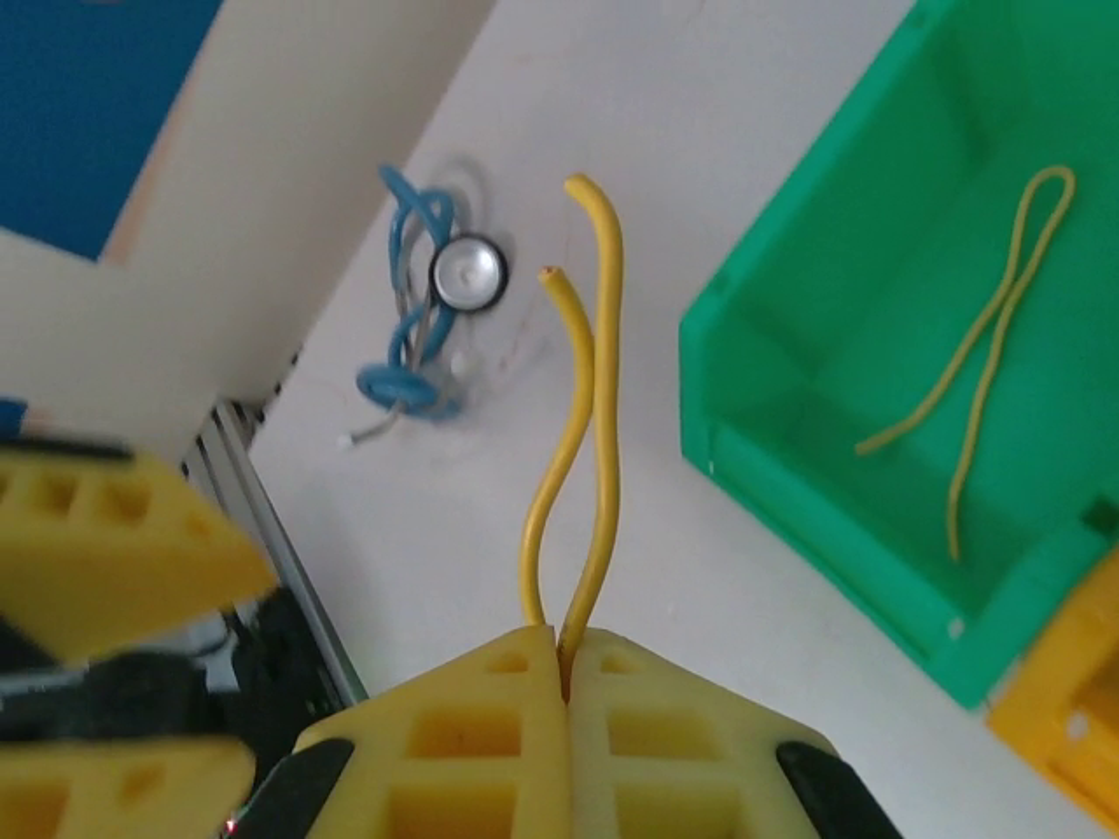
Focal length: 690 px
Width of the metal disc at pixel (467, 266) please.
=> 4.3cm
